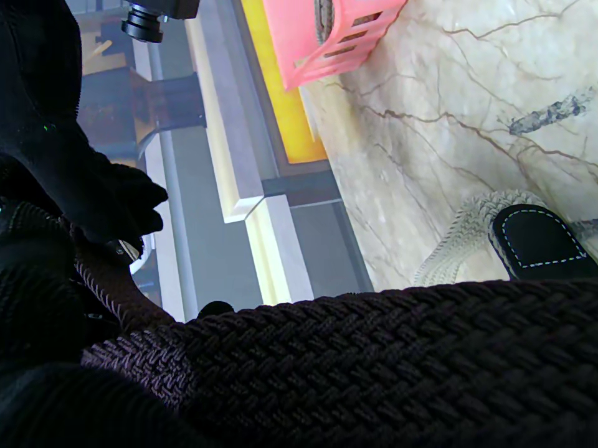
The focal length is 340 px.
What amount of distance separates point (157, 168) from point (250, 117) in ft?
0.57

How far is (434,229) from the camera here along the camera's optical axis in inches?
11.63

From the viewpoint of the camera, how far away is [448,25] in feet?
0.73

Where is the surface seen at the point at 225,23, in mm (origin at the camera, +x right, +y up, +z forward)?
(-141, 382, 647)

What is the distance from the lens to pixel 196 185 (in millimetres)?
503

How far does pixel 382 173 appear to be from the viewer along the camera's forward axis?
371 mm

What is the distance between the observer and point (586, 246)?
0.553 ft

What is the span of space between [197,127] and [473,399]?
1.839 ft

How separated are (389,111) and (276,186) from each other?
0.24 meters

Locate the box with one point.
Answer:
(340, 43)

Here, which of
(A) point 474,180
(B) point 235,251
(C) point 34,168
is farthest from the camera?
(B) point 235,251

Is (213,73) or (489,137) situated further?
(213,73)

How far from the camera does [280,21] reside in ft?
1.12

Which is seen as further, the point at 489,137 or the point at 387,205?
the point at 387,205

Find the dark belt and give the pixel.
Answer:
(394, 355)

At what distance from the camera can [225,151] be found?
0.53 meters

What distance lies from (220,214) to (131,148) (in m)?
0.18

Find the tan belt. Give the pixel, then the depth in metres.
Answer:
[463, 233], 0.214 metres

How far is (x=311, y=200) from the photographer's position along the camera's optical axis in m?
0.53

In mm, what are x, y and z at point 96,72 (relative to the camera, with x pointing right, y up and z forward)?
(-356, 267, 565)
